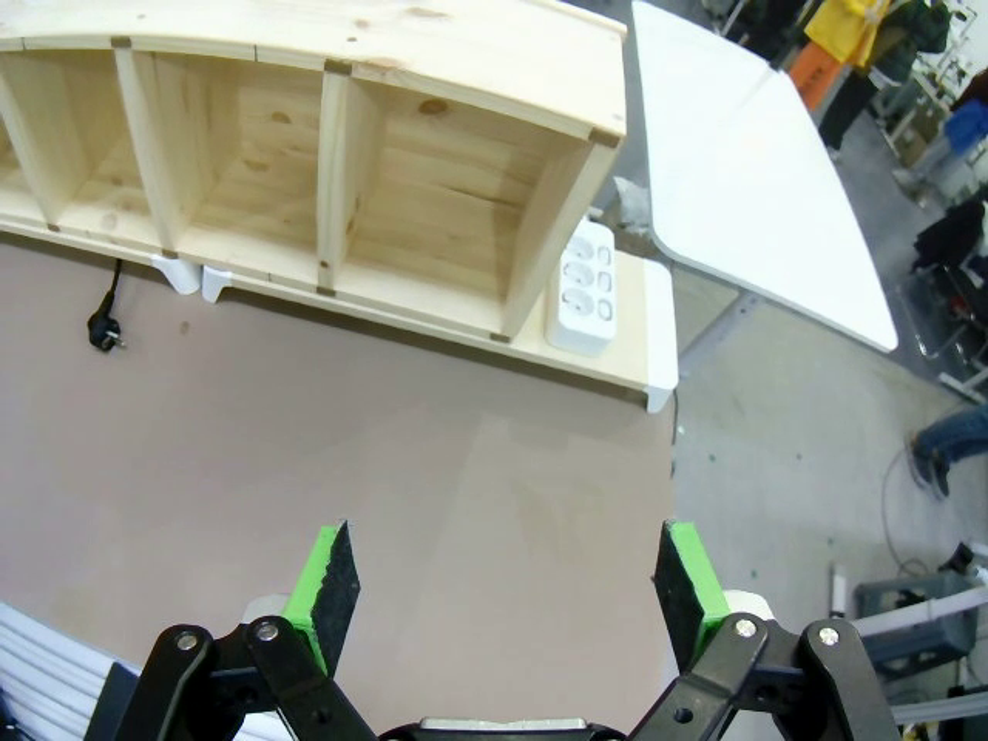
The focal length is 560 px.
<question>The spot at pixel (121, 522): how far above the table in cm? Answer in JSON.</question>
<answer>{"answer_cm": 0.0}</answer>
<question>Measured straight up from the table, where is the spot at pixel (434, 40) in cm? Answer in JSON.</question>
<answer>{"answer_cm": 33.8}</answer>
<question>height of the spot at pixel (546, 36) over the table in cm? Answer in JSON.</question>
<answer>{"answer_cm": 33.9}</answer>
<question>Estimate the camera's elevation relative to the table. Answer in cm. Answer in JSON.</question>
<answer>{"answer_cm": 53.9}</answer>
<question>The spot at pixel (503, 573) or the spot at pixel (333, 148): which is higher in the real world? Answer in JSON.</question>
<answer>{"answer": "spot at pixel (333, 148)"}</answer>
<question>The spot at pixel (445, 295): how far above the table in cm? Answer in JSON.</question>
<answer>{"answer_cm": 6.7}</answer>
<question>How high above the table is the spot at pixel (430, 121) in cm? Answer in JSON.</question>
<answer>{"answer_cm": 16.9}</answer>
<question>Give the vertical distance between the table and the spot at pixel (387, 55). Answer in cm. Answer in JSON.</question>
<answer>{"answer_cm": 33.8}</answer>
